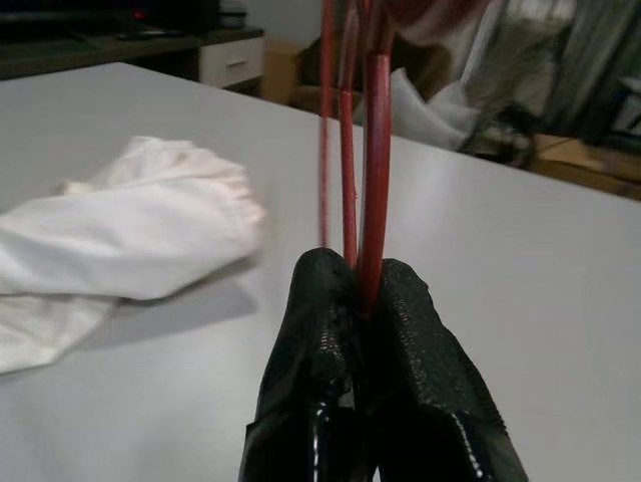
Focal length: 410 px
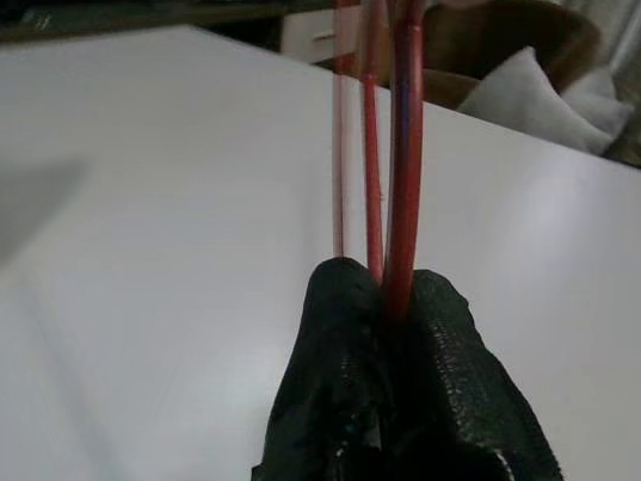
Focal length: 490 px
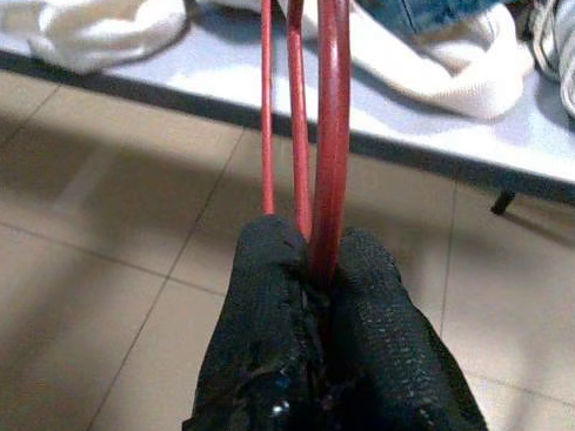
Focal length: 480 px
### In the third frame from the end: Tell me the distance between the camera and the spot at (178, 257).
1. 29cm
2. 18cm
1. 29cm

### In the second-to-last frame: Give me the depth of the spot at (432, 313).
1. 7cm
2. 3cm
1. 7cm

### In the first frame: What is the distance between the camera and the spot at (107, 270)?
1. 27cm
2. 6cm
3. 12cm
1. 27cm

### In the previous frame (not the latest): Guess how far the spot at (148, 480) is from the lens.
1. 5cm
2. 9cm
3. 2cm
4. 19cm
4. 19cm

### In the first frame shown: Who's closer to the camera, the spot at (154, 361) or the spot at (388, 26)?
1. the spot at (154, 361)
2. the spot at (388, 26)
2. the spot at (388, 26)

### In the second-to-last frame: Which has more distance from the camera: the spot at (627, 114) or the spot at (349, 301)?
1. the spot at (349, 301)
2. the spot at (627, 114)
2. the spot at (627, 114)

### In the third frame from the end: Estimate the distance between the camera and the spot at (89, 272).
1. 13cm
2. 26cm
2. 26cm

